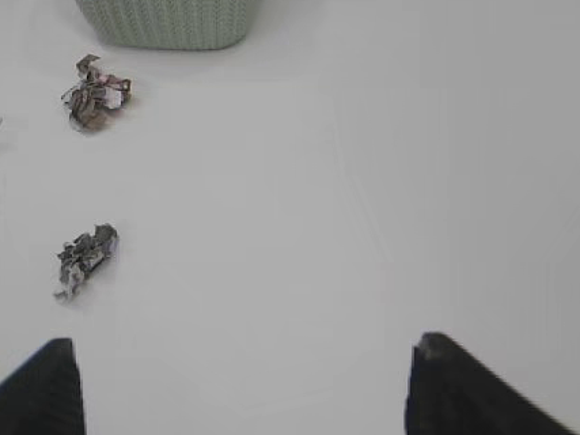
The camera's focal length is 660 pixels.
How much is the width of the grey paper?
about 2.4 cm

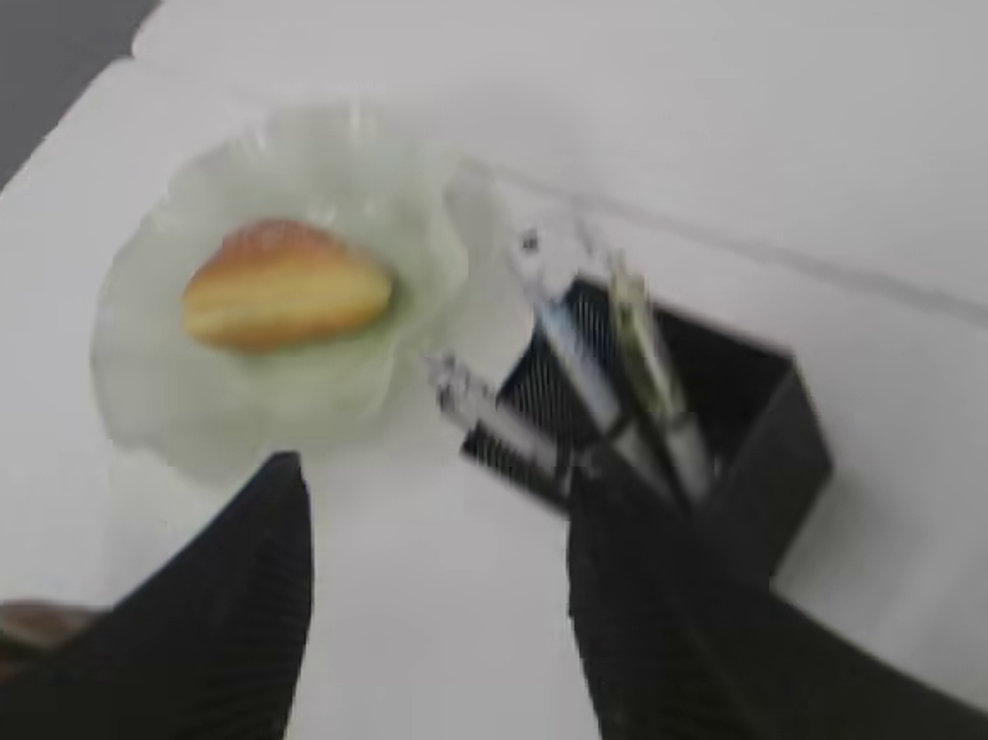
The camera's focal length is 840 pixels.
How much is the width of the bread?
about 6.2 cm

